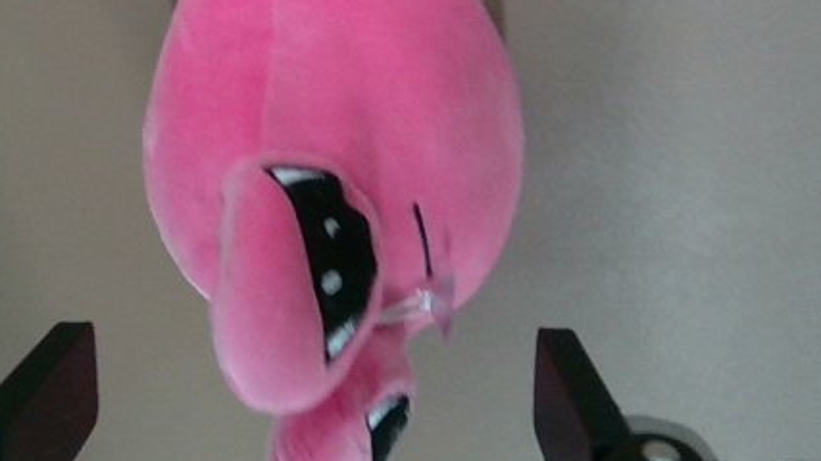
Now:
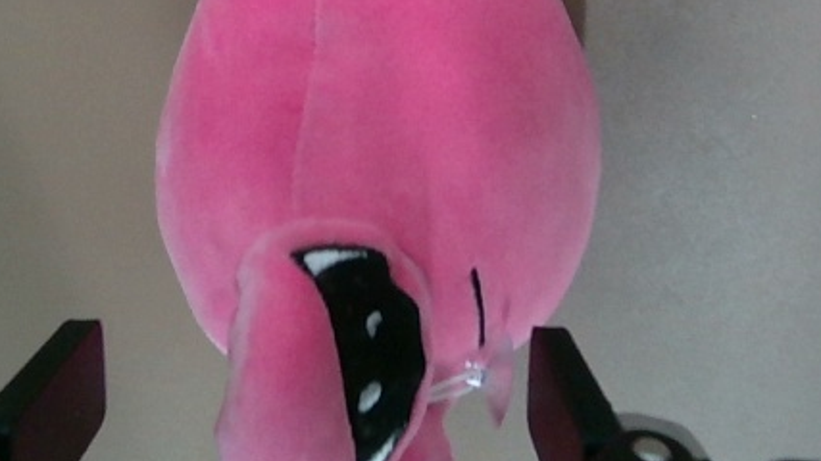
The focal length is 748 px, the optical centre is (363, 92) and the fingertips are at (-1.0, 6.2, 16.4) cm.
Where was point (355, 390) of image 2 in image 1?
[318, 272]
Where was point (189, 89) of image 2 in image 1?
[171, 77]
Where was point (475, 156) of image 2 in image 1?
[410, 110]
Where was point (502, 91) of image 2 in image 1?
[429, 58]
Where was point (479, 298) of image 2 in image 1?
[422, 230]
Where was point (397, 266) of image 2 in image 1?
[348, 188]
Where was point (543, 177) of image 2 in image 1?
[469, 129]
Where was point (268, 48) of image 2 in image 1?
[236, 36]
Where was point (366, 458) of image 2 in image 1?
[331, 329]
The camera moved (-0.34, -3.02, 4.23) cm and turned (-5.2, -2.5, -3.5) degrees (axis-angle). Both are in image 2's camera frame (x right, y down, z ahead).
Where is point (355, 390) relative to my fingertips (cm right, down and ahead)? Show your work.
Match in image 1: (318, 272)
Lens distortion: small
With the camera's turn undone = (318, 272) rotated by (5.2, 2.5, 3.5) degrees = (343, 199)
Disparity in y = 199 − 390 = -191 px
Pixels from centre = 199 − 92 = 107 px
Depth = (focal length × move down − pixels from centre × move ahead) / disparity = (748 × (-3.02) − 107 × 4.23) / (-191) = (-2258.96 − 452.61) / (-191) = -2711.57 / (-191) = 14.2 cm
Right of the camera = (x − centre x) × depth / focal length = (355 − 363) × 14.2 / 748 = -0.2 cm
Down from the camera = (y − centre y) × depth / focal length = (390 − 92) × 14.2 / 748 = 5.7 cm
Offset = (right, down, depth) − fingertips = (-0.2, 5.7, 14.2) − (-1.0, 6.2, 16.4) = (0.8, -0.5, -2.2) cm
Is that point where the fingertips would close? yes
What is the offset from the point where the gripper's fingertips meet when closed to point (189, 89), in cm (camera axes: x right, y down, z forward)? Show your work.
Match in image 1: (171, 77)
Lens distortion: small
With the camera's turn undone = (171, 77) rotated by (5.2, 2.5, 3.5) degrees = (208, -1)
Disparity in y = -1 − 89 = -90 px
Pixels from centre = -1 − 92 = -93 px
Depth = (focal length × move down − pixels from centre × move ahead) / disparity = (748 × (-3.02) − (-93) × 4.23) / (-90) = (-2258.96 − (-393.39)) / (-90) = -1865.57 / (-90) = 20.7 cm
Right of the camera = (x − centre x) × depth / focal length = (189 − 363) × 20.7 / 748 = -4.8 cm
Down from the camera = (y − centre y) × depth / focal length = (89 − 92) × 20.7 / 748 = -0.1 cm
Offset = (right, down, depth) − fingertips = (-4.8, -0.1, 20.7) − (-1.0, 6.2, 16.4) = (-3.8, -6.3, 4.3) cm
Is that point where the fingertips would close? no
